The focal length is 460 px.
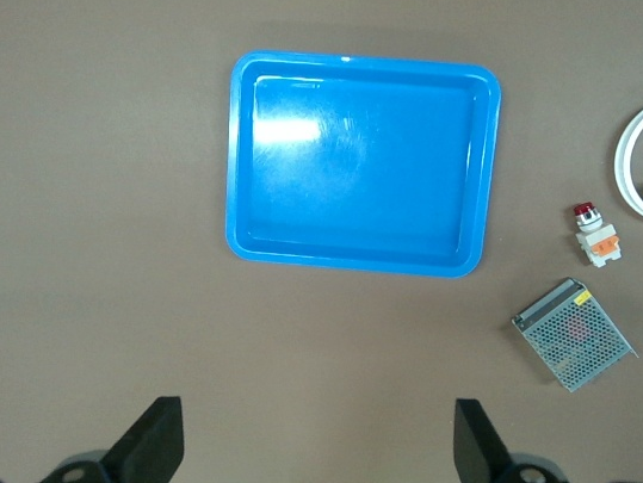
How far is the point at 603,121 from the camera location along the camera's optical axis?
1.878 feet

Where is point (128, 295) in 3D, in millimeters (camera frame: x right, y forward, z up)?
(-274, 670, -76)

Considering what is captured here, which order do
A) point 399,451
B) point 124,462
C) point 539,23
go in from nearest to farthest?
point 124,462 < point 539,23 < point 399,451

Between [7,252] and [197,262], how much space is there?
275 millimetres

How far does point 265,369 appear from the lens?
0.668 metres

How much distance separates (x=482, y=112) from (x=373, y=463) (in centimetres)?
51.7

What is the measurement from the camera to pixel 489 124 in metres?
0.561

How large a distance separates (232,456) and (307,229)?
364mm

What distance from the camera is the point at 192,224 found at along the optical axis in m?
0.645

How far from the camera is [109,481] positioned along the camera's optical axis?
0.106 metres

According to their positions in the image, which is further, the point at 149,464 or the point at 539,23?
the point at 539,23

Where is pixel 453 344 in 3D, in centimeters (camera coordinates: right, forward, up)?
(18.6, 63.6, -14.4)

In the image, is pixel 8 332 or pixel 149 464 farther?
pixel 8 332

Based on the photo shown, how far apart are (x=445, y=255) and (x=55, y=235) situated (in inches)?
21.37

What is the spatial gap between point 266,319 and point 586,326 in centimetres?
42.7

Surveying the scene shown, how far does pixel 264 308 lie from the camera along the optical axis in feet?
2.145

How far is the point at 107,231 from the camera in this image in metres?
0.659

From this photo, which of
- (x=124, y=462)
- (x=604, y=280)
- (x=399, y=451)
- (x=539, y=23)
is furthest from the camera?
(x=399, y=451)

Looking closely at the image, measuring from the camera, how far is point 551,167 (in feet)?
1.928

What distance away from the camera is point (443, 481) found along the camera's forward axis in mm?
669

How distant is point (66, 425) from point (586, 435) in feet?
2.532

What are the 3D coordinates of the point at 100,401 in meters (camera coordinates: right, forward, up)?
(-0.329, 0.700, -0.239)
